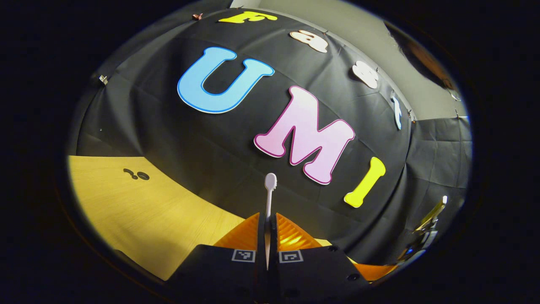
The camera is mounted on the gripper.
* **measured depth of the spot at [309, 129]:** 18 inches
* **measured depth of the toothbrush @ [270, 185]:** 6 inches
* **measured depth of the spot at [376, 174]:** 21 inches
* **measured depth of the spot at [379, 187]:** 21 inches
* **measured depth of the spot at [294, 185]:** 19 inches
* **measured depth of the spot at [370, 180]:** 21 inches
* **estimated 3D distance, the spot at [325, 90] to the spot at [379, 187]:** 25 inches
* **the spot at [325, 90] observed depth:** 18 inches
